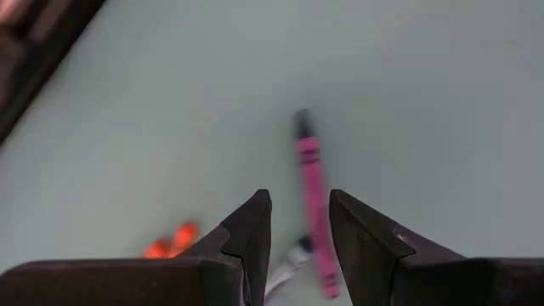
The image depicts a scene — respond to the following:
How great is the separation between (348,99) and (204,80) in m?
0.074

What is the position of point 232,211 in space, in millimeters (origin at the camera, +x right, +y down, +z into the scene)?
(-23, 30, 150)

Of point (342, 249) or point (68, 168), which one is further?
point (68, 168)

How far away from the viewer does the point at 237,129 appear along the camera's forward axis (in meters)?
0.144

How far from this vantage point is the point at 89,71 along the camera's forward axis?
0.484 ft

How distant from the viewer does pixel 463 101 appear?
130 millimetres

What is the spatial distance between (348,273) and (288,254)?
0.221 ft

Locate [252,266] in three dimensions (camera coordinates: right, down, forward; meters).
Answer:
(-0.005, 0.028, 0.068)

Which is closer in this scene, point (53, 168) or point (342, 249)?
point (342, 249)

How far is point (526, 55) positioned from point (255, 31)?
0.412 feet

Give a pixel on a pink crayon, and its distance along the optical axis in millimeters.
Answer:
[311, 212], 144 millimeters

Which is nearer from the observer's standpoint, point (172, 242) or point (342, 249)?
point (342, 249)

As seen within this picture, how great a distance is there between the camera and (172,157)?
0.490 ft

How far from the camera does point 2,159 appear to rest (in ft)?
0.521

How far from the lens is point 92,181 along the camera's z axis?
0.155 meters

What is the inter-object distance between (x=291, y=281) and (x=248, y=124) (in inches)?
3.48

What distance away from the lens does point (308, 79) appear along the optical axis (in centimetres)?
13.7

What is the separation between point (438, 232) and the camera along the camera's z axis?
0.142 meters
